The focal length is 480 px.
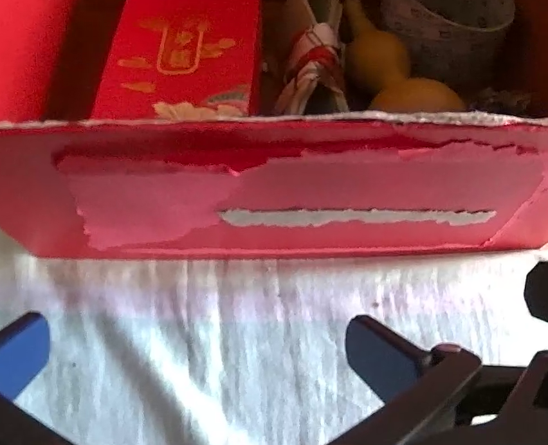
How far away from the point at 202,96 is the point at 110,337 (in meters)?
0.124

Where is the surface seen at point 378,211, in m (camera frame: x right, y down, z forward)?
(0.042, -0.004, 0.187)

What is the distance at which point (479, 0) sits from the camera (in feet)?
0.851

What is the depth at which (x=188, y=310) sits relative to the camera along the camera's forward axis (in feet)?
0.739

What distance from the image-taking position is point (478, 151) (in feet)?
0.468

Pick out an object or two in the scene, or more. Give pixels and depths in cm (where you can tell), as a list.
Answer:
- grey woven pot [446,14]
- yellow gourd [388,65]: 24.0 cm
- folded cloth [311,53]: 22.4 cm
- red cardboard box [285,194]: 17.2 cm
- red gift box [182,53]: 22.3 cm

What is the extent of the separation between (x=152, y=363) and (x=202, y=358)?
0.079 feet

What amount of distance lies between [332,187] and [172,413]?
12.7 cm

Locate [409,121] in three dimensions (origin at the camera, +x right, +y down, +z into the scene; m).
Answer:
(0.039, -0.028, 0.129)

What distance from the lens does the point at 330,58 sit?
224mm

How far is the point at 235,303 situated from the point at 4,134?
0.136 metres

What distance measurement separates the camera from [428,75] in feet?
0.850

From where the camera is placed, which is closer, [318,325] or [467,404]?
[467,404]

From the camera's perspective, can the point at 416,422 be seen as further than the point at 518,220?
No

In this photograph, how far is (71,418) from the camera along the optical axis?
202 millimetres

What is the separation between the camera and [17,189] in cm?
16.1

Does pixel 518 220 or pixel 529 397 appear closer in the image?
pixel 529 397

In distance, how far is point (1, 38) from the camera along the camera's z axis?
179 millimetres
